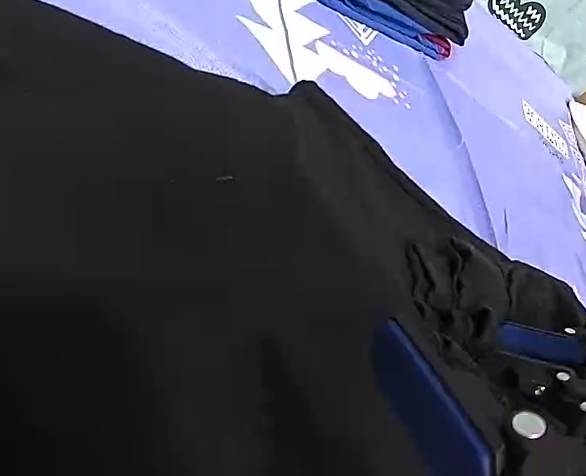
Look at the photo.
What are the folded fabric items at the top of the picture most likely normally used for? Wearing as clothing
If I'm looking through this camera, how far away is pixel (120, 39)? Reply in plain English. The estimated depth of pixel (120, 39) from the camera is 182 millimeters.
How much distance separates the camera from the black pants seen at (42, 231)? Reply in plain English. The depth of the black pants seen at (42, 231) is 124 millimeters.
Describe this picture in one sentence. A gripper with blue parts is at the lower right, over a large piece of black fabric spread on a purple patterned cloth, with some folded dark and blue fabric at the top.
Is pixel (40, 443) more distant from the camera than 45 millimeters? yes
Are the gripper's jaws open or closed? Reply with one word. Open
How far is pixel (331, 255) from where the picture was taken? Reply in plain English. The range from the camera to pixel (331, 255) is 210 millimeters.
